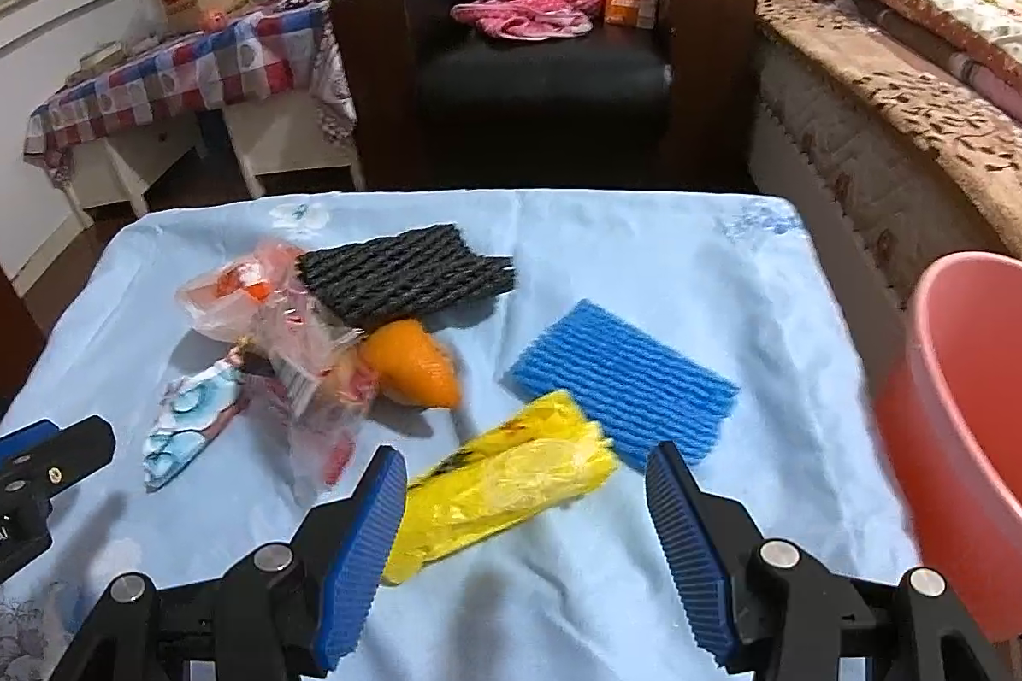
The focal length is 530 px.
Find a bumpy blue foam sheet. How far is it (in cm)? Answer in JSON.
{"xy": [620, 380], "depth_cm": 22.2}
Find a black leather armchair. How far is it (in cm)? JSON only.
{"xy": [543, 68], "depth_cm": 101.6}
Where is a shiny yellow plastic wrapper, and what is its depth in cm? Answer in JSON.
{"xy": [500, 496], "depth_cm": 16.7}
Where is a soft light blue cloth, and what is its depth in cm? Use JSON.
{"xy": [620, 641], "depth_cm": 15.2}
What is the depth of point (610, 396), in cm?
21.7
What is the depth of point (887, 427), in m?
0.209
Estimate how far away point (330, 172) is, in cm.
135.2
